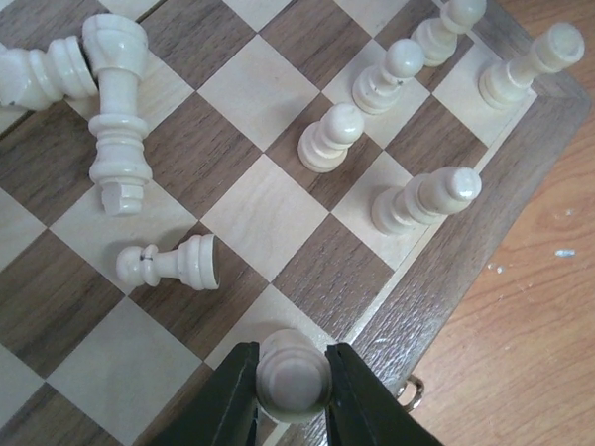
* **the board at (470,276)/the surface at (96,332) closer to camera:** the surface at (96,332)
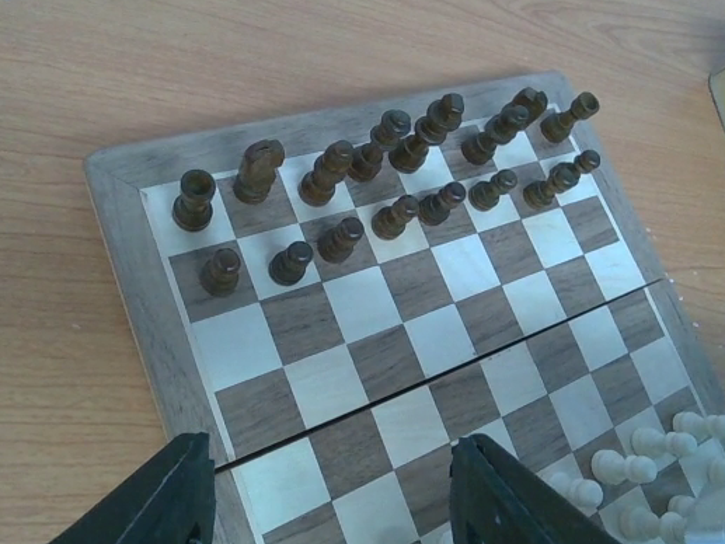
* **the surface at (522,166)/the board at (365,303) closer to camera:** the board at (365,303)
